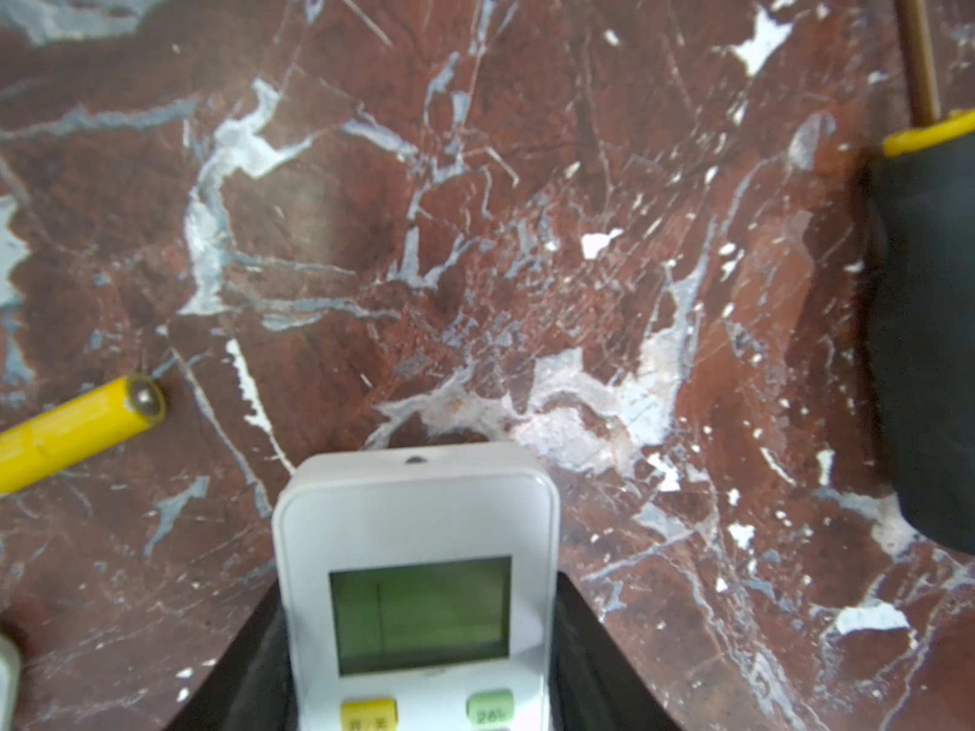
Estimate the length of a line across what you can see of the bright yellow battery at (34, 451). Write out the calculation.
Physical span ≈ 1.0 cm
Edge pixels: (21, 424), (46, 476)
Span in pixels = √((46 − 21)² + (476 − 424)²) = 58 px
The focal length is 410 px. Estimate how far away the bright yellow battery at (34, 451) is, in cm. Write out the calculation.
Depth = focal length × physical span ÷ span in pixels = 410 × 1.0 ÷ 58 = 7.1 cm
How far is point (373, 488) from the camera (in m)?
0.075
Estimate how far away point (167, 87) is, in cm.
7.2
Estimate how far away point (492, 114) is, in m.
0.080
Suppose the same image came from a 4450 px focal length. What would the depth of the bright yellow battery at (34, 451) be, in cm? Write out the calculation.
Depth = focal length × physical span ÷ span in pixels = 4450 × 1.0 ÷ 58 = 76.7 cm
